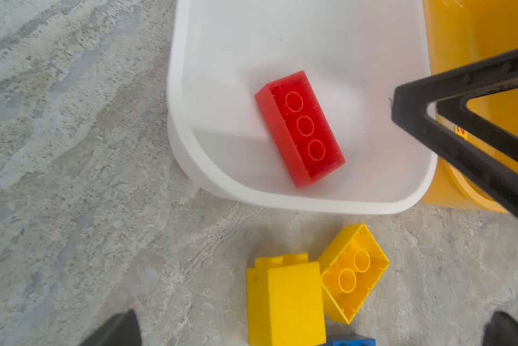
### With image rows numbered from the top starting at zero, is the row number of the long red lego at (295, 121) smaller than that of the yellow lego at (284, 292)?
yes

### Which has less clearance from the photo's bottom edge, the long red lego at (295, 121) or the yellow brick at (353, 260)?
the yellow brick

